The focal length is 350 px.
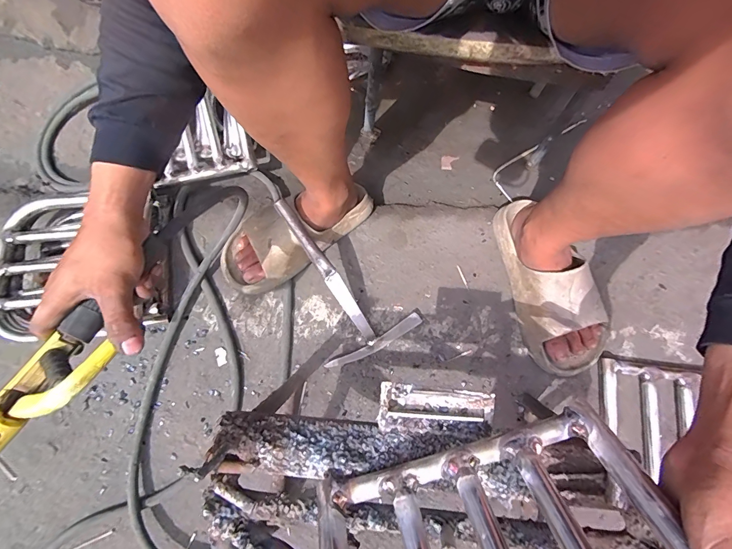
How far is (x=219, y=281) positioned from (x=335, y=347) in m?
0.24

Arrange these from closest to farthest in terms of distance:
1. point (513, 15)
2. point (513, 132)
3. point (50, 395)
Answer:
point (50, 395), point (513, 15), point (513, 132)

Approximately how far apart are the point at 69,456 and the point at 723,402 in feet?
2.72

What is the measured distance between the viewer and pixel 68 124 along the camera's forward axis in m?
0.79

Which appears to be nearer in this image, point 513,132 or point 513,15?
point 513,15

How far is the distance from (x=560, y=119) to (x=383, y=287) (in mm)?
414

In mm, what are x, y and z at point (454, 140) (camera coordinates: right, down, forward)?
(190, -287, 756)

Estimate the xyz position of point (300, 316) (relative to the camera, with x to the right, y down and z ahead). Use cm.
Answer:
(-11.4, 7.4, 61.4)

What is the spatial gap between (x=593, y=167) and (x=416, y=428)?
0.28 meters

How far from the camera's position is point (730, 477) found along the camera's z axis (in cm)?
20.6

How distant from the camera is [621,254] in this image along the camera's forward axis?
0.62m

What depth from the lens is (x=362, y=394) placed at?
0.58 metres

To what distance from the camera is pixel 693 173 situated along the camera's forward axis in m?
0.23

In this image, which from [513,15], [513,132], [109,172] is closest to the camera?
[109,172]

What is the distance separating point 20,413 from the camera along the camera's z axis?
0.990ft

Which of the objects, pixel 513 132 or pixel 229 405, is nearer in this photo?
pixel 229 405

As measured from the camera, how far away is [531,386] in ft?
1.86

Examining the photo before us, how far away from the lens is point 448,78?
2.615 ft

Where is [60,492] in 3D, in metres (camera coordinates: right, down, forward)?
(-0.488, 0.347, 0.561)

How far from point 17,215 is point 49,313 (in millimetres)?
398

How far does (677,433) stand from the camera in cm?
53.8

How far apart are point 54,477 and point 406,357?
1.968ft
